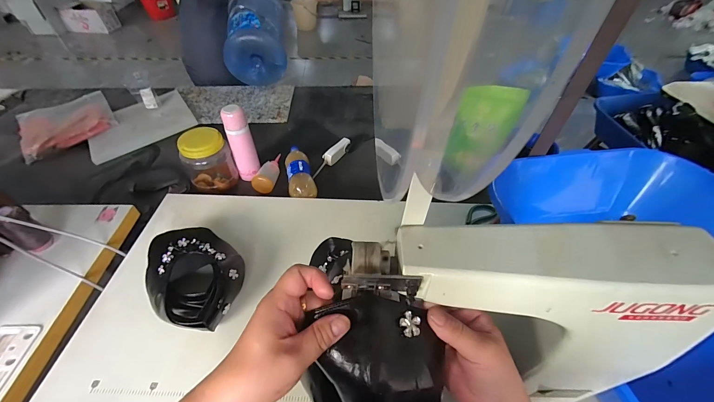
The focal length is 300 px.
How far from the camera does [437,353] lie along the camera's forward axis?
27.0 cm

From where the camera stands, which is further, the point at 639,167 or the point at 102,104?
the point at 102,104

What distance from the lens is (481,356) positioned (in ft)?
0.83

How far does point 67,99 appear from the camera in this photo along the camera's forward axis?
1.23m

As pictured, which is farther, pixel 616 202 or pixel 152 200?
pixel 152 200

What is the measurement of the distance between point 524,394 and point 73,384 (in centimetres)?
68.5

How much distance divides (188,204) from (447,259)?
29.20 inches

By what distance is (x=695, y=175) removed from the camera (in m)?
0.66

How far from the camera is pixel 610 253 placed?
0.799 feet

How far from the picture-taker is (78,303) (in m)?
0.61

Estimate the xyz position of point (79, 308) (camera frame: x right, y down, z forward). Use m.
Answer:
(-0.562, 0.218, 0.606)

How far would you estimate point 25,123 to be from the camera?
1.10 meters

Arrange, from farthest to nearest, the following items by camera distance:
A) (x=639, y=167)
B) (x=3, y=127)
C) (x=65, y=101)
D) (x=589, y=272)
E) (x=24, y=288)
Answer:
(x=65, y=101)
(x=3, y=127)
(x=639, y=167)
(x=24, y=288)
(x=589, y=272)

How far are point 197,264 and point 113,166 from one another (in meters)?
0.65

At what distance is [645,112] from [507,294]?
1.62 metres

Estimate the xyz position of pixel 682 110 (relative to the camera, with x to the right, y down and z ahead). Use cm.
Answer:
(137.4, -38.2, 126.4)

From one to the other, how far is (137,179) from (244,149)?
0.33 m

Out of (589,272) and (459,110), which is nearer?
(589,272)

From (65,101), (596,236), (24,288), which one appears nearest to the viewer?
(596,236)

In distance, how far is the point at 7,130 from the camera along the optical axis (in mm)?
1099

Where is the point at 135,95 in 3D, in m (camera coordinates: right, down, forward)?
(-0.795, -0.378, 1.075)

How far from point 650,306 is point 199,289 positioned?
2.106 ft

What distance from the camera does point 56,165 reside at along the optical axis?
97.1 centimetres
